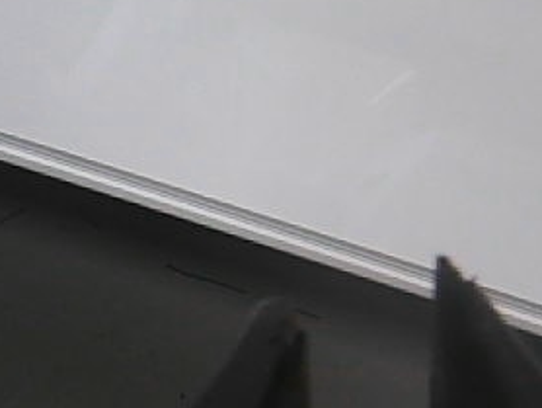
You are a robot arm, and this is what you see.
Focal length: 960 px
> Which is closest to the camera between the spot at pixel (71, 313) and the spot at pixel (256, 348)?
The spot at pixel (256, 348).
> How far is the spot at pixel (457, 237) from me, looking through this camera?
About 48.3 centimeters.
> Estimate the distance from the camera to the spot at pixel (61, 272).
About 127.4 centimeters.
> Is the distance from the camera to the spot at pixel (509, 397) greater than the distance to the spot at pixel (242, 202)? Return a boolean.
False
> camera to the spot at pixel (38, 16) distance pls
About 48.7 centimeters.
